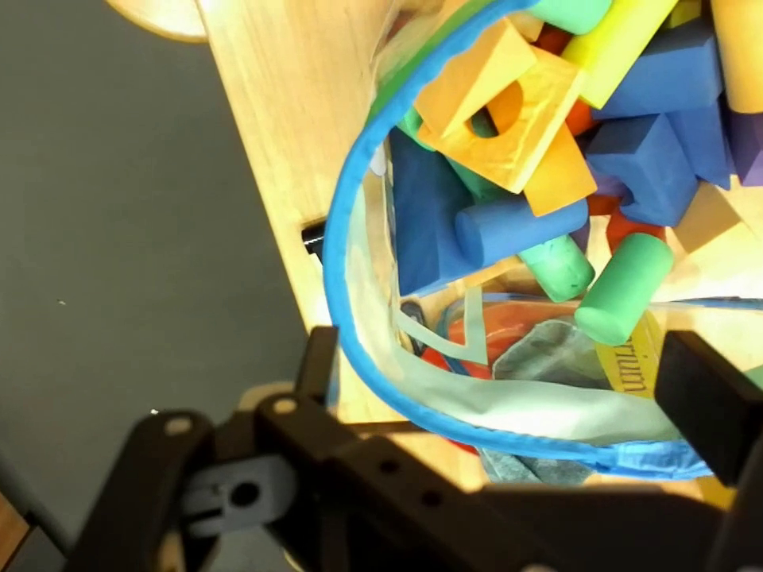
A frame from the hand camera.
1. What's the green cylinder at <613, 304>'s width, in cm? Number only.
4
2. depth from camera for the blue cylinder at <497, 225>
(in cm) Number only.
36
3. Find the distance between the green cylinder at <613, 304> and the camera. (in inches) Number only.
15
